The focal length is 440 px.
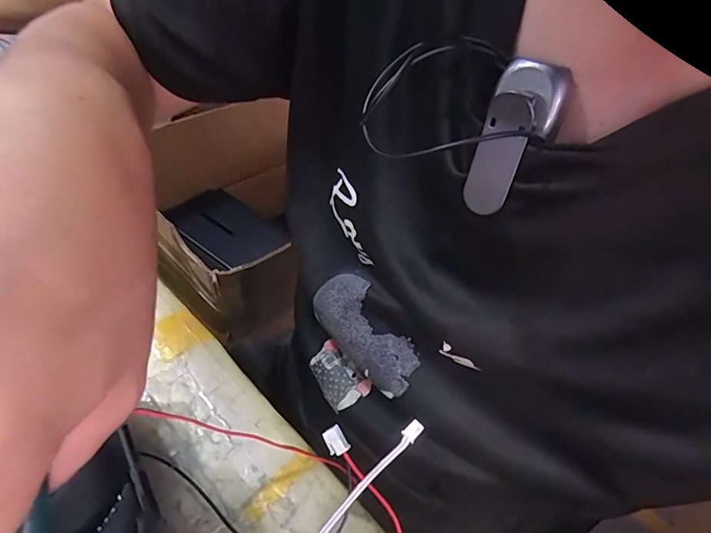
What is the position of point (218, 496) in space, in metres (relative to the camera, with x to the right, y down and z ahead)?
(-0.076, 0.127, 0.244)

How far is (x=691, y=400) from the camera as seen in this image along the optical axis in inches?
6.90

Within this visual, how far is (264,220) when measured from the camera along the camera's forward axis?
3.616 feet

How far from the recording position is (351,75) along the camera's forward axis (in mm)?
241

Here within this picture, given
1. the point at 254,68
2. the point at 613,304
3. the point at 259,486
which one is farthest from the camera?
the point at 254,68

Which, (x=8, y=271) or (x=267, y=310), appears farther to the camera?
(x=267, y=310)

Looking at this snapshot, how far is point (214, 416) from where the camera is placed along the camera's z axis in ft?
0.899

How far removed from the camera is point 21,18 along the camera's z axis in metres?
0.668

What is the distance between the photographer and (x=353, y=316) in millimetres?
264

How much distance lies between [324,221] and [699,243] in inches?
7.55

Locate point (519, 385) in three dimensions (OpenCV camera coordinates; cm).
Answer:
(7.6, 5.5, 20.6)

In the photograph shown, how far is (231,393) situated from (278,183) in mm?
864

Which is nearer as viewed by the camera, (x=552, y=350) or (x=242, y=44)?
(x=552, y=350)

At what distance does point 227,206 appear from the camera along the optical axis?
1.017 meters

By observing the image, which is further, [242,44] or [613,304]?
[242,44]

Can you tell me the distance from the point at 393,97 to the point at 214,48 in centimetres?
14.6

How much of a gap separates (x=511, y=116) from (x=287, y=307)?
69.1 cm

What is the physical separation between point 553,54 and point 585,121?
2.7cm

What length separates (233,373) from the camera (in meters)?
0.299

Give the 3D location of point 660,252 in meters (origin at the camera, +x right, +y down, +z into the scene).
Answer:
(0.109, -0.005, 0.159)

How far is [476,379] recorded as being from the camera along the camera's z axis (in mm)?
217

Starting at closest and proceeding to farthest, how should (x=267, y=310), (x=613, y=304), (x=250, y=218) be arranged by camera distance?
1. (x=613, y=304)
2. (x=267, y=310)
3. (x=250, y=218)

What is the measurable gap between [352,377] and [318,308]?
56 mm
